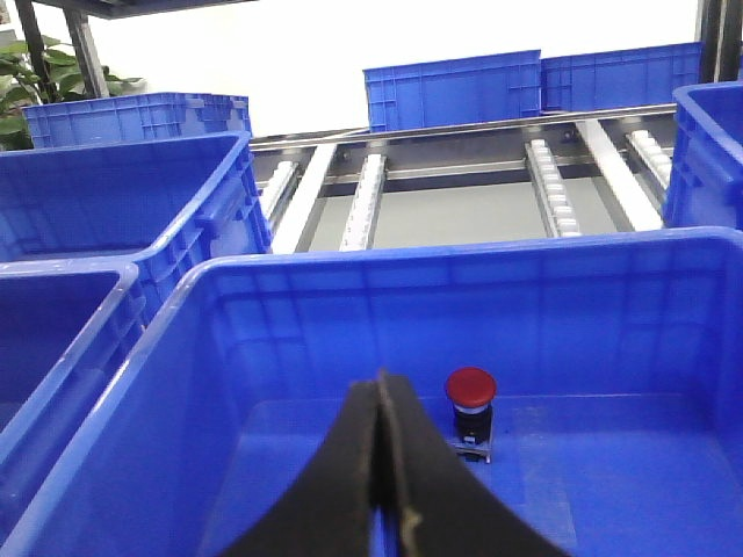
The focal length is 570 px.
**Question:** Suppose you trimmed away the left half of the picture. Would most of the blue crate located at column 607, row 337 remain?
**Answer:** yes

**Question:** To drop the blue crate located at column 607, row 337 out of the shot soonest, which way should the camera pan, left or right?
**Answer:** left

